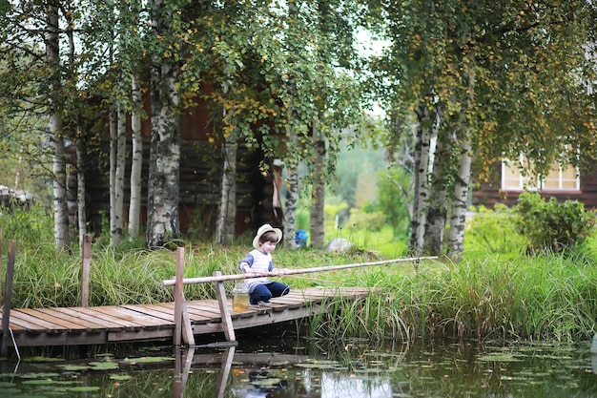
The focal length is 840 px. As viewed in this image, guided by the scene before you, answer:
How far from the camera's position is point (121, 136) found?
52.6 ft

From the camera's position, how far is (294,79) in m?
12.8

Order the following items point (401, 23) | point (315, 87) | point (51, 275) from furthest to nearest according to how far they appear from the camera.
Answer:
point (401, 23) → point (315, 87) → point (51, 275)

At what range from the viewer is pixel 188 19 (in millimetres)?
14688

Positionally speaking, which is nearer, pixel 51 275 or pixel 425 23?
pixel 51 275

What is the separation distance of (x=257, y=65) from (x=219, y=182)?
4578 mm

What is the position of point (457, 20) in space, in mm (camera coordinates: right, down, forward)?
(2834, -3183, 15047)

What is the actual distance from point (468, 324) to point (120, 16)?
21.6 ft

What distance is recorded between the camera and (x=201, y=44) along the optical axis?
12734 millimetres

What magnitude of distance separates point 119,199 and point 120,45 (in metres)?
4.29

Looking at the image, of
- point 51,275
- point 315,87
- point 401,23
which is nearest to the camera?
point 51,275

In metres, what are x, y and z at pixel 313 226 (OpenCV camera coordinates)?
(0.32, 0.60, 18.14)

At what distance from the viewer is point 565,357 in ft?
30.2

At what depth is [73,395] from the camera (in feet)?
22.1

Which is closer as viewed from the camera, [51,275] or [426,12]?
[51,275]

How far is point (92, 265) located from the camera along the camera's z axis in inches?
412

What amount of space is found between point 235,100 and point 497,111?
16.8 feet

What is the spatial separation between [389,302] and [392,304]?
189mm

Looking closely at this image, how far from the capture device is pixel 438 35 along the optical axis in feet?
49.0

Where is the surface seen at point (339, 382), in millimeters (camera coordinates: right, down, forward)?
(381, 1681, 7738)

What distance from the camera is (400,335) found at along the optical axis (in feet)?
33.8

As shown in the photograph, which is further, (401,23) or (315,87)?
(401,23)

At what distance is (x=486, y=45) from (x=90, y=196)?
9.27m
